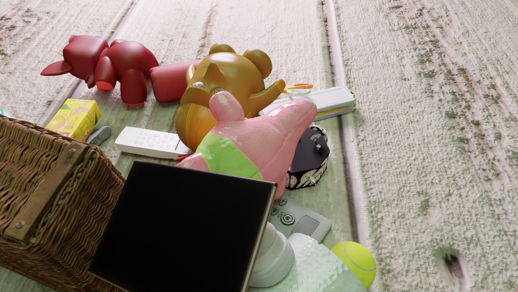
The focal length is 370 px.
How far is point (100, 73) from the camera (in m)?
0.72
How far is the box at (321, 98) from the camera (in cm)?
74.4
